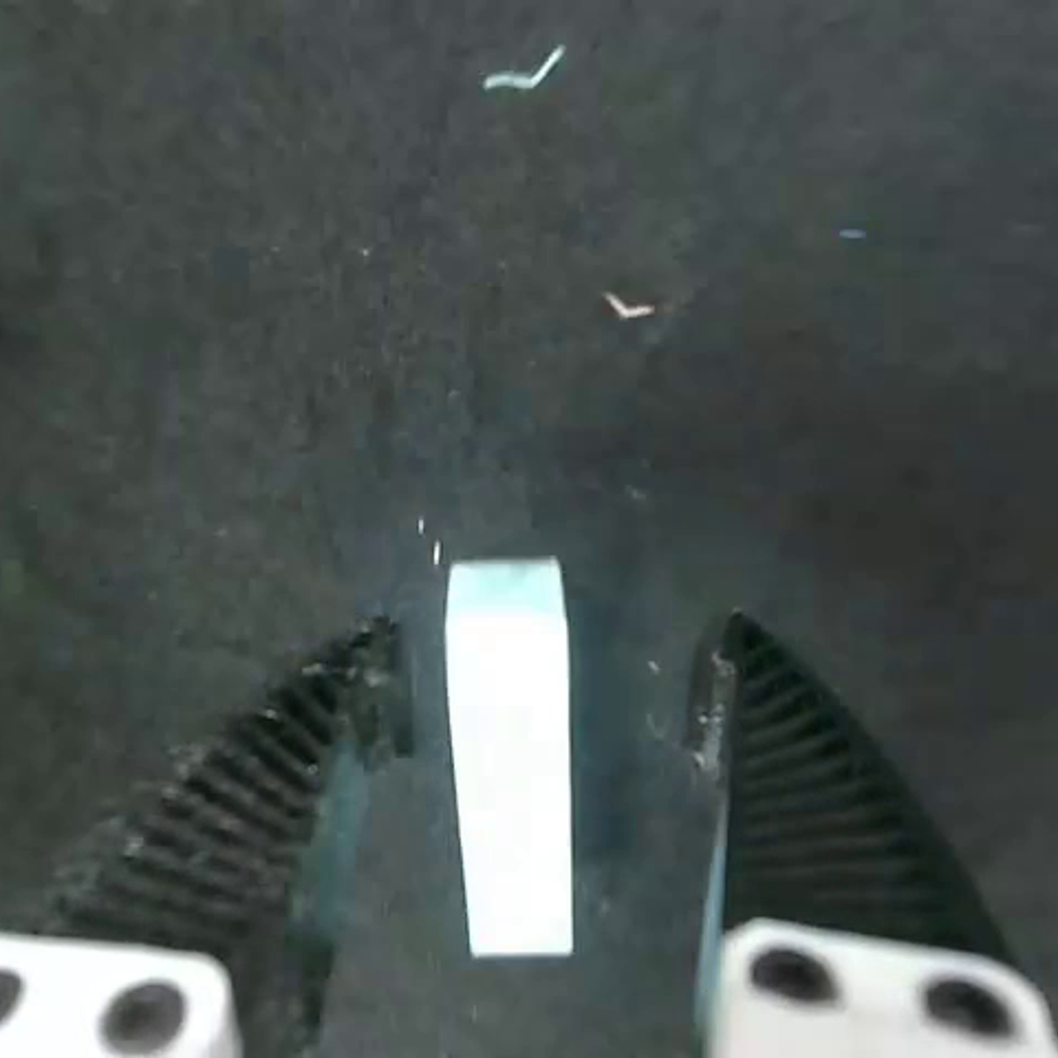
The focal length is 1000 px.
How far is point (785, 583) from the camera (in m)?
0.150
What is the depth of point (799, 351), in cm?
13.5
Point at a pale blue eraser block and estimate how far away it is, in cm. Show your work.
Position in the image: (510, 748)
Endpoints: (452, 759), (571, 756)
Apparent size = sqrt((571 - 452)^2 + (759 - 756)^2) = 119 px
Real size: about 1.7 cm
Distance from the camera = focal length * real size / apparent size = 1000 * 1.7 / 119 = 14.3 cm
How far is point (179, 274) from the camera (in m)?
0.133
